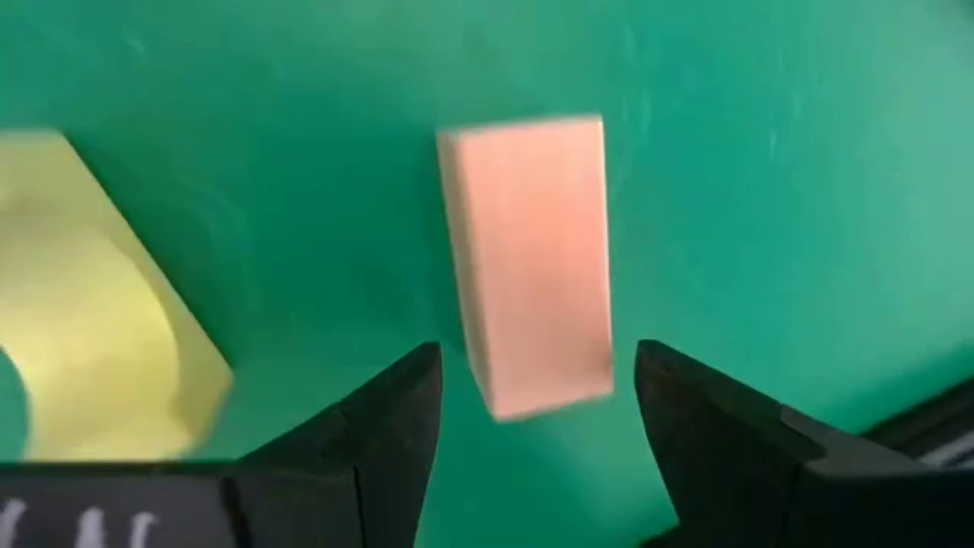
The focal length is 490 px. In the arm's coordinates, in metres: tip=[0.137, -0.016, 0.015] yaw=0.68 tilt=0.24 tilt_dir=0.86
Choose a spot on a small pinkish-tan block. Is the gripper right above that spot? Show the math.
Small pinkish-tan block: at (530, 261)
Spot straight below the gripper: (538, 360)
Gap right in the image: about -0.007 m
Gap up in the image: about 0.028 m
Image right, in the arm's axes = (cos(yaw), sin(yaw)) = (cos(0.68), sin(0.68)) = (0.778, 0.629)
Image up, in the arm's axes = (-sin(yaw), cos(yaw)) = (-0.629, 0.778)
Move = gap right * image right + gap up * image up = -0.007 * (0.778, 0.629) + 0.028 * (-0.629, 0.778) = (-0.023, 0.017) m
Goal = tip + move = (0.137, -0.016) + (-0.023, 0.017) = (0.114, 0.001) m
Length of the move = sqrt((-0.023)^2 + 0.017^2) = 0.029 m
Lined up (within 0.02 m)? 0.029 >= 0.02, so no
